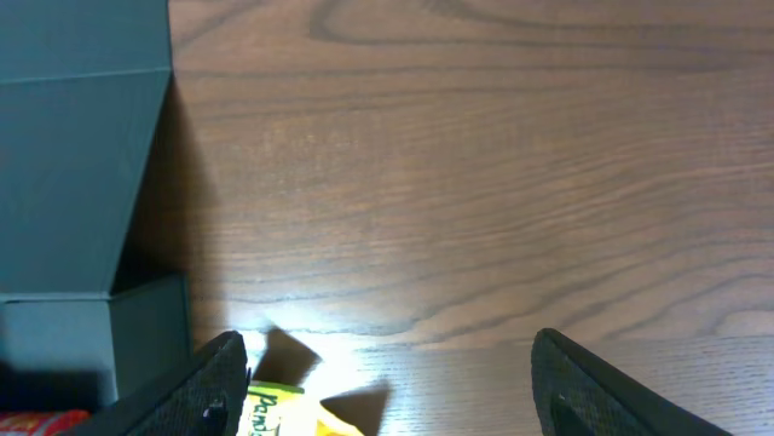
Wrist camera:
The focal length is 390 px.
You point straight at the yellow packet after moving 3.1 in left and 7.5 in down.
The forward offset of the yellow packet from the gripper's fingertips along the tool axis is 5.4 in.
